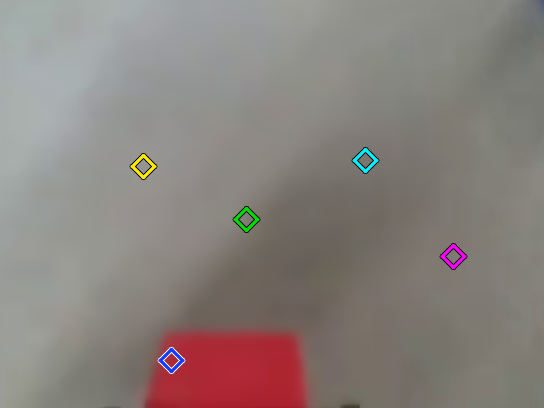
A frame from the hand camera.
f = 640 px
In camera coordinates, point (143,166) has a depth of 8 in.
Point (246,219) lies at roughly 8 in from the camera.
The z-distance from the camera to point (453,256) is 9 in.
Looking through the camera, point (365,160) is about 9 in away.
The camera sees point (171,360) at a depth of 5 in.
